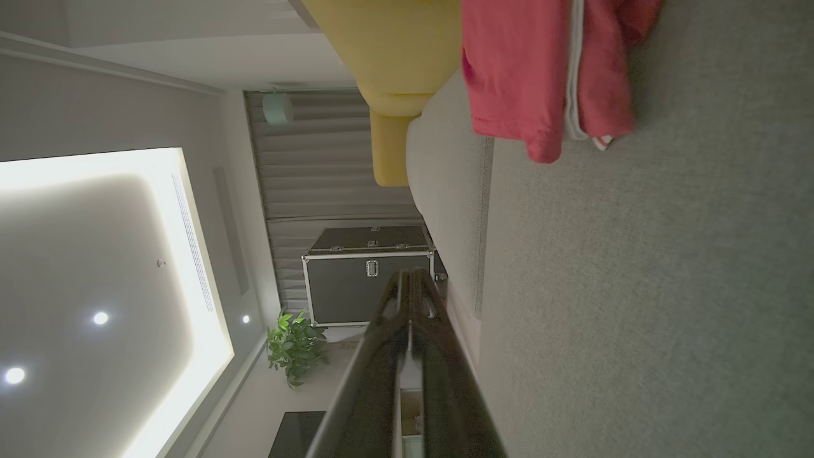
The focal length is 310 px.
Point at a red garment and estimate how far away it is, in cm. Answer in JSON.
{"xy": [540, 70], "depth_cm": 15.2}
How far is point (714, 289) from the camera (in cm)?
11.1
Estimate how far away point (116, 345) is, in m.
2.006
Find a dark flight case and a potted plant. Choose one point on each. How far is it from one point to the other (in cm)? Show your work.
Dark flight case: pixel (368, 273), depth: about 280.3 cm
Potted plant: pixel (292, 346), depth: about 327.0 cm
Gap in the image plane: about 117.5 cm
Depth gap = 327.0 - 280.3 = 46.7 cm
Distance = sqrt(gap in the image plane^2 + depth gap^2) = sqrt(117.5^2 + 46.7^2) = 126.4 cm
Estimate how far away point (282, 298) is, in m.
4.121
